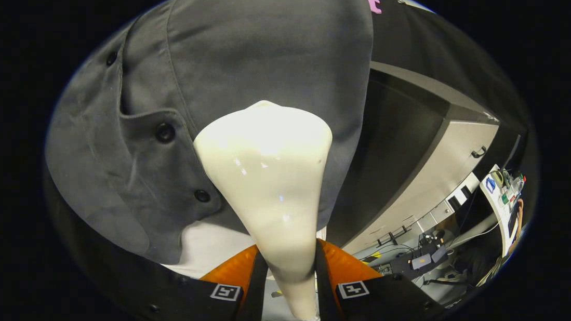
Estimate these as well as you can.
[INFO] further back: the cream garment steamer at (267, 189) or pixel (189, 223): pixel (189, 223)
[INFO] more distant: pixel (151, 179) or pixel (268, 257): pixel (151, 179)
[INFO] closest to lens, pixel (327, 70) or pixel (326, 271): pixel (326, 271)
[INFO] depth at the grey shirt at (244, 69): 108 millimetres
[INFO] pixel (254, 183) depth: 111 millimetres
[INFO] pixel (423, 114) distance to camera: 103 millimetres
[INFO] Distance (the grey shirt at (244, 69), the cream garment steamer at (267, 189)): 102 millimetres
